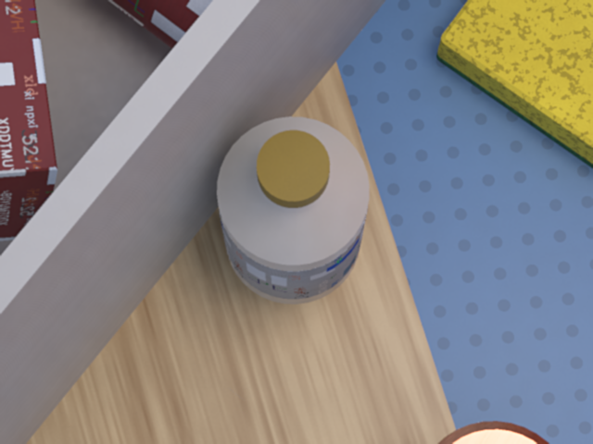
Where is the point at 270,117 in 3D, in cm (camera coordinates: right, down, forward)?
(-1.2, -4.9, 85.0)

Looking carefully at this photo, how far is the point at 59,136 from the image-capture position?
2.928 ft

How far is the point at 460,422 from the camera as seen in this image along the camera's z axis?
2.844ft

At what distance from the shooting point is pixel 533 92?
0.867 meters

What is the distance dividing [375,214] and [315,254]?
118 millimetres

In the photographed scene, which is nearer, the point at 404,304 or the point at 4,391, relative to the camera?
the point at 4,391

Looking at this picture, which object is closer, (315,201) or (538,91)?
(315,201)

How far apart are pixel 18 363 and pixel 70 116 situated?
19.4 centimetres

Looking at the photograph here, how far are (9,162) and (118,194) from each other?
0.063m

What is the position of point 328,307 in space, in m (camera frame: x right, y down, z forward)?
(0.015, 0.041, 0.878)

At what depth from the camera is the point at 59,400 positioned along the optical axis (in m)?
0.864

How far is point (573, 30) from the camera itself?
87.4 cm

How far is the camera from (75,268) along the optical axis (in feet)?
2.330

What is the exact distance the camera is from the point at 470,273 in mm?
882

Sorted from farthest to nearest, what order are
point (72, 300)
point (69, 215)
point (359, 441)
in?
point (359, 441)
point (72, 300)
point (69, 215)

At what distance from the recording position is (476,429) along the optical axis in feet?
2.444

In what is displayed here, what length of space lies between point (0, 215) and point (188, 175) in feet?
0.266
